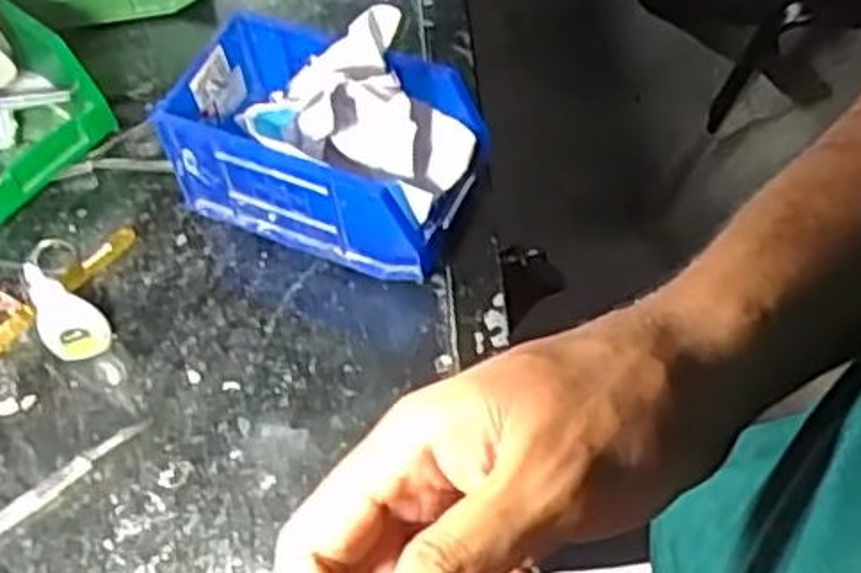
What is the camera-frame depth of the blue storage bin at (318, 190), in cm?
61.1
